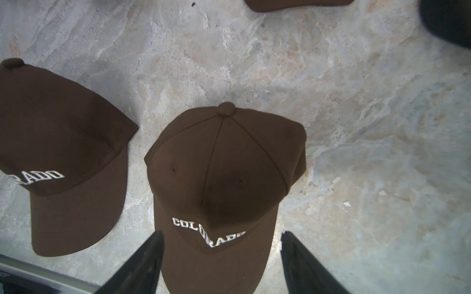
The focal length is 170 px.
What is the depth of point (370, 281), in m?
0.202
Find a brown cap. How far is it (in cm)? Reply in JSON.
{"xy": [66, 134], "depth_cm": 17.5}
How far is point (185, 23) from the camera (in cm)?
24.1
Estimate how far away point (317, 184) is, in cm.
21.3
